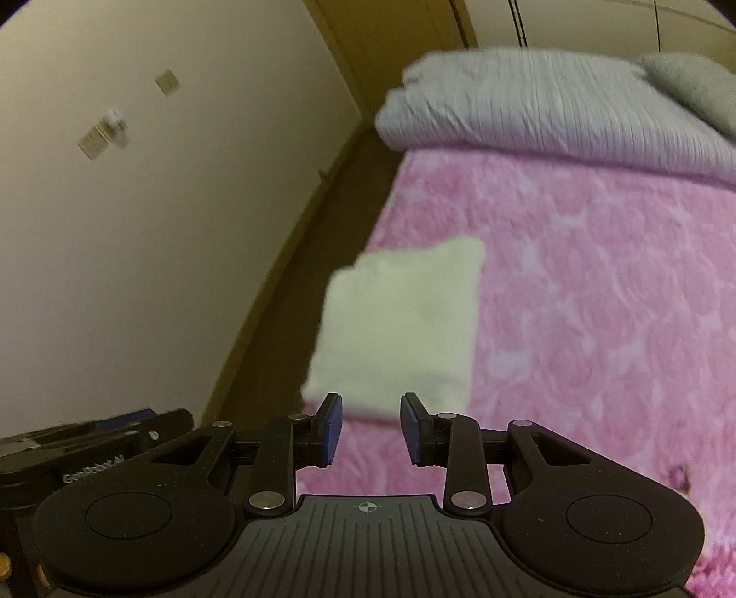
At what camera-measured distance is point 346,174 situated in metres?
1.846

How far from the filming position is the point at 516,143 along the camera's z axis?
2.170 feet

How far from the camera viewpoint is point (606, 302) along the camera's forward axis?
0.449 meters

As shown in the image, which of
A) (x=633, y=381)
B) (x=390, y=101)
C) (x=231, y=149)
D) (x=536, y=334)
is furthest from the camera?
(x=231, y=149)

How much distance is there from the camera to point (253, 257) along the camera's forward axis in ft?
4.590

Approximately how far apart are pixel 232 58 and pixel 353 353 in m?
1.373

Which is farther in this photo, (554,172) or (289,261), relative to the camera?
(289,261)

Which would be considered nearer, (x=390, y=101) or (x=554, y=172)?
(x=554, y=172)

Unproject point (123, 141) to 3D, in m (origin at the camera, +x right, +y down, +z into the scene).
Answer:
(-0.786, -0.564, 0.763)

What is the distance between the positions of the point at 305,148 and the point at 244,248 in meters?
0.649

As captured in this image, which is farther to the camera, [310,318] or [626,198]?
[310,318]

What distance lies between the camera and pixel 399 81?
1.709 m

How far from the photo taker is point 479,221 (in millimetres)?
625

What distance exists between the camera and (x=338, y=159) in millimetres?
1851

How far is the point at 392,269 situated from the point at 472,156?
410 millimetres

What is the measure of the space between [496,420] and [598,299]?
26.0 cm

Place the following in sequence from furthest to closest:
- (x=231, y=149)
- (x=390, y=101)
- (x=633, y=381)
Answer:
1. (x=231, y=149)
2. (x=390, y=101)
3. (x=633, y=381)

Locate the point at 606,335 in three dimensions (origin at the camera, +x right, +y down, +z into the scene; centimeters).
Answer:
(35.5, 2.5, 42.7)

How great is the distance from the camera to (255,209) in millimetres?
1353

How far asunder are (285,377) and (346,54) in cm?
185.1

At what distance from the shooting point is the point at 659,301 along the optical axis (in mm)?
402

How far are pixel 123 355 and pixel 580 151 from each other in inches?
55.39

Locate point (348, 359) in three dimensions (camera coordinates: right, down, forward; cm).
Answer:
(-3.1, 5.8, 48.3)
